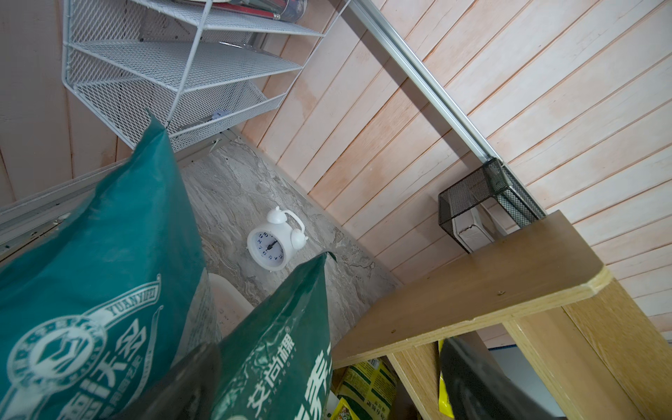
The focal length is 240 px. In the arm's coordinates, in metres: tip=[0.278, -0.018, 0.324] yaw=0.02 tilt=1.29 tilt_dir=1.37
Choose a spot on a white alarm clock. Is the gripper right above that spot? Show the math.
White alarm clock: pixel (276, 241)
Going straight down, the gripper lands at: (173, 412)
Offset right in the picture ≈ 0.063 m
Offset up in the picture ≈ 0.224 m
Picture right, in the arm's axes = (cos(yaw), sin(yaw)) = (cos(0.02), sin(0.02)) = (1.000, 0.020)
Picture up, in the arm's axes = (-sin(yaw), cos(yaw)) = (-0.020, 1.000)
Move = offset right * picture right + offset up * picture up = 0.063 * (1.000, 0.020) + 0.224 * (-0.020, 1.000) = (0.059, 0.225) m
Target = tip + move = (0.278, -0.018) + (0.059, 0.225) = (0.337, 0.207) m
Length of the move = sqrt(0.059^2 + 0.225^2) = 0.233 m
Lined up (within 0.02 m)? 0.233 >= 0.02, so no
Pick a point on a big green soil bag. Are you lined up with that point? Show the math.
Big green soil bag: pixel (106, 299)
Going straight down, the gripper lands at: (173, 412)
Offset right in the picture ≈ -0.080 m
Offset up in the picture ≈ 0.013 m
Picture right, in the arm's axes = (cos(yaw), sin(yaw)) = (cos(0.02), sin(0.02)) = (1.000, 0.020)
Picture up, in the arm's axes = (-sin(yaw), cos(yaw)) = (-0.020, 1.000)
Move = offset right * picture right + offset up * picture up = -0.080 * (1.000, 0.020) + 0.013 * (-0.020, 1.000) = (-0.080, 0.011) m
Target = tip + move = (0.278, -0.018) + (-0.080, 0.011) = (0.198, -0.007) m
Length of the move = sqrt((-0.080)^2 + 0.011^2) = 0.081 m
Lined up (within 0.02 m)? 0.081 >= 0.02, so no
